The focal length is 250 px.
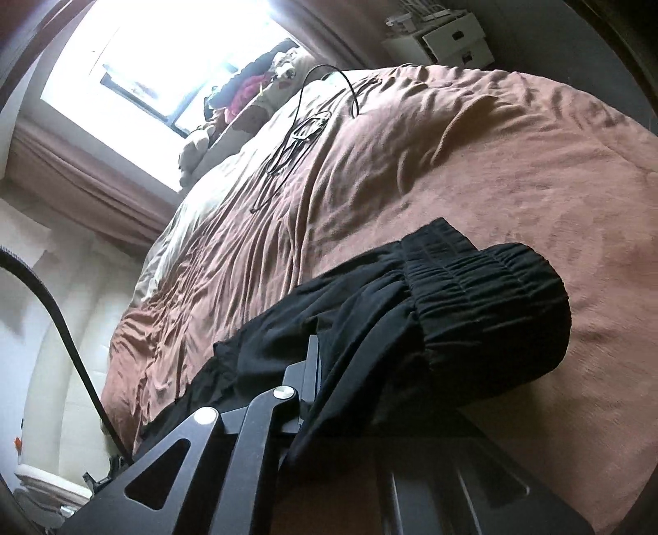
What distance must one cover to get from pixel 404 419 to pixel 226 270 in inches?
18.28

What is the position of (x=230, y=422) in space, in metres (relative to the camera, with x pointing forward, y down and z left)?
(0.068, 0.044, 0.030)

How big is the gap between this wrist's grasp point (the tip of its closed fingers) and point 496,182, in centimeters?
19.4

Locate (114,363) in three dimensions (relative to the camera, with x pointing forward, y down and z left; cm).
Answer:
(79.2, 35.7, 92.4)

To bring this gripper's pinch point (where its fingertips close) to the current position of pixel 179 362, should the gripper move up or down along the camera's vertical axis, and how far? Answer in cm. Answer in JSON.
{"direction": "down", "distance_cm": 15.6}

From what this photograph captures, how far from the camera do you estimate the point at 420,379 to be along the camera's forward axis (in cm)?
7.1

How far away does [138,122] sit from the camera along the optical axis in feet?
4.535

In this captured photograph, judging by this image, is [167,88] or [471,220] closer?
[471,220]

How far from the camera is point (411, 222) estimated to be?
0.737ft

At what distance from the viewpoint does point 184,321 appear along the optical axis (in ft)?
1.962

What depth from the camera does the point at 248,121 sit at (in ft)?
3.946

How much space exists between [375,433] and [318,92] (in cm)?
100.1

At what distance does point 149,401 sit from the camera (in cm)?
61.7

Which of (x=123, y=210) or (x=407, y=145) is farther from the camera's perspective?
(x=123, y=210)

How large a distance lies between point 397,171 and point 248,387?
256mm

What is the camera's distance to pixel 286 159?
20.31 inches

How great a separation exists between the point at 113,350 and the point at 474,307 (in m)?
1.339

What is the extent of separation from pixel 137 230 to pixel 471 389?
191.9cm

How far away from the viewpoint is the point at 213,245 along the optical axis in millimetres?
669

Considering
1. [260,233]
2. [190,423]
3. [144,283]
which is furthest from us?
[144,283]

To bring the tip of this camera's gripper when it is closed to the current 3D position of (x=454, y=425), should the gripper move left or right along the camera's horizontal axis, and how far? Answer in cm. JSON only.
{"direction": "right", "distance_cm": 3.5}

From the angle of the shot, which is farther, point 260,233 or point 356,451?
point 260,233

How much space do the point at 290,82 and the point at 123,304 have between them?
5.473 feet

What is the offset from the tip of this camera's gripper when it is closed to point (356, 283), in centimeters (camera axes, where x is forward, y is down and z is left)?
(2.2, -3.5, -1.6)

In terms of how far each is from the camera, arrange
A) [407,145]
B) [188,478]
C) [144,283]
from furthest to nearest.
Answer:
1. [144,283]
2. [407,145]
3. [188,478]

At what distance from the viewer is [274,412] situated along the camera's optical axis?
0.070 metres

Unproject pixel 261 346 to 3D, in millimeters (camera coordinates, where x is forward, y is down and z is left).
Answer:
(166, 44, 44)
